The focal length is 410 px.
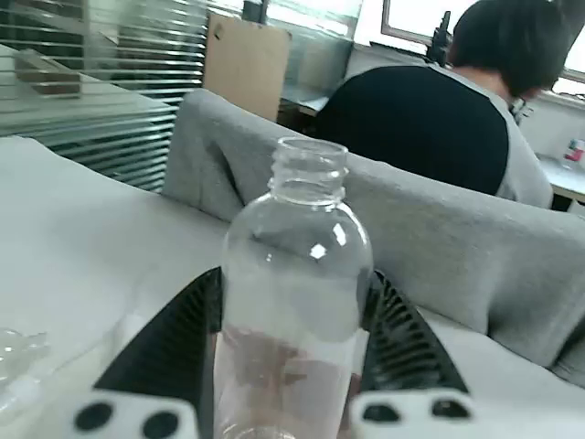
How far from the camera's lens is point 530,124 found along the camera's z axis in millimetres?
2076

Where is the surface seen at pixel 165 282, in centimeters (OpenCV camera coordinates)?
(-14.8, 6.8, 45.1)

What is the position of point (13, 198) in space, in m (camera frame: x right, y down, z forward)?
(-0.361, -0.027, 0.518)

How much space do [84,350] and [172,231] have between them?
8.33 inches

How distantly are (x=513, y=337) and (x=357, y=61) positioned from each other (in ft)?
6.773

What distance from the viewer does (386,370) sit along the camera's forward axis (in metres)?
0.090

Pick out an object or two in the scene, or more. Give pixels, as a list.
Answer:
- clear bottle [294, 312]

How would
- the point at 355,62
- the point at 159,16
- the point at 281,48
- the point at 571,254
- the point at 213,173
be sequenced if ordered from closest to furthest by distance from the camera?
the point at 571,254, the point at 213,173, the point at 159,16, the point at 281,48, the point at 355,62

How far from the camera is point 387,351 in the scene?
0.314 feet

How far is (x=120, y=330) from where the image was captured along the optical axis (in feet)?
1.218

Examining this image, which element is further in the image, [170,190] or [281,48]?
[281,48]

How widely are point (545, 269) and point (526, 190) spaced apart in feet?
0.885

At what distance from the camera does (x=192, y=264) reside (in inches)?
19.27

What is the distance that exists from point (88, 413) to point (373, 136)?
65.0 cm

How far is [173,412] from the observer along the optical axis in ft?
0.234

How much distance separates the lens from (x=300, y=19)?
66.53 inches

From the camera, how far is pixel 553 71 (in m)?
0.694
